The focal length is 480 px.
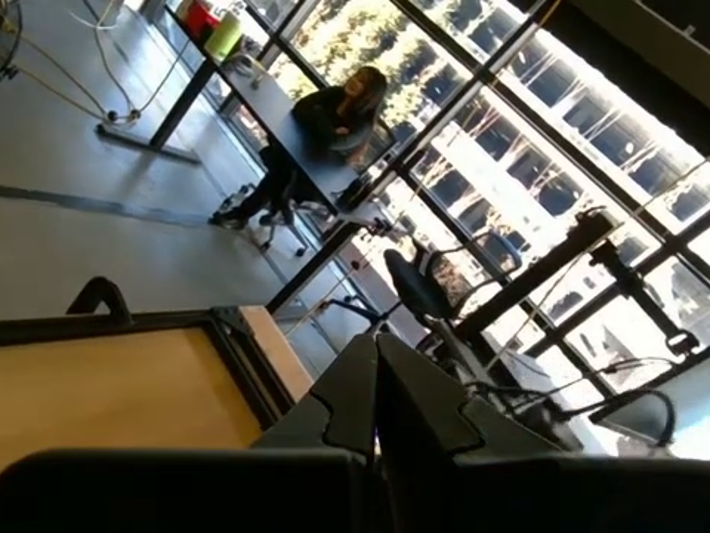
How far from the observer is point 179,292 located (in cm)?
218.0

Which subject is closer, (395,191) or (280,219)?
(280,219)

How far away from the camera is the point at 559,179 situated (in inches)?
125.73

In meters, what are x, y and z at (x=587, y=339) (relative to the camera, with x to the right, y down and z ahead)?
(1.480, 0.469, 3.125)

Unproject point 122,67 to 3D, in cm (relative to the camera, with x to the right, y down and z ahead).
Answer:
(-176.8, -150.7, 351.3)

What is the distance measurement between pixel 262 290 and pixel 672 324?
201.7 cm

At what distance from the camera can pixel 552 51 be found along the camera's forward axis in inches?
125.99

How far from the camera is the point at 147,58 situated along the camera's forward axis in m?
4.033

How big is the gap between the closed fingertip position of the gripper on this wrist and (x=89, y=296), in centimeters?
59.8

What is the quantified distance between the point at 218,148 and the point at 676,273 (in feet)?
10.807

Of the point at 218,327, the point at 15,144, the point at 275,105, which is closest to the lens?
the point at 218,327

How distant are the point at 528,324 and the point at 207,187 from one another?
2.314 metres

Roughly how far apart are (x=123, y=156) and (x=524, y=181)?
100.02 inches

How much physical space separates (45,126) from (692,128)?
11.248ft

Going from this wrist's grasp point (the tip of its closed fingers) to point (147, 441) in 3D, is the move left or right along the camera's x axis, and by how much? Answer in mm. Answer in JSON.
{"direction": "left", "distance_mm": 238}

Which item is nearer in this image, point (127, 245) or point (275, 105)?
point (127, 245)

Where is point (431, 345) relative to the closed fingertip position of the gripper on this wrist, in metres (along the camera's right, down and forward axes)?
(0.183, 0.177, 1.089)

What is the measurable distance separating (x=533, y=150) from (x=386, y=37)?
144.2 centimetres

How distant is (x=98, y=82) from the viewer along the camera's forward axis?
3.062 metres

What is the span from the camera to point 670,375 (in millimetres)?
801

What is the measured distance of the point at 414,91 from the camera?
3594 mm

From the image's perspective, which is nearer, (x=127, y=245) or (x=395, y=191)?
(x=127, y=245)

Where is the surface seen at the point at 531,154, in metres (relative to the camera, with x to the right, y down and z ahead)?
(1.172, -0.744, 3.263)

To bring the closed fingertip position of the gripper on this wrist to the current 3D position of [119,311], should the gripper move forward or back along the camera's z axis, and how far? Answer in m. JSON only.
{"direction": "forward", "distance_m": 0.482}

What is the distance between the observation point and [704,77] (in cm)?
261.6

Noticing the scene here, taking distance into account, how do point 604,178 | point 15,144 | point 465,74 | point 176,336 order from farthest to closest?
1. point 465,74
2. point 604,178
3. point 15,144
4. point 176,336

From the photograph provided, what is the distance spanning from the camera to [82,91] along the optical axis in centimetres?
283.6
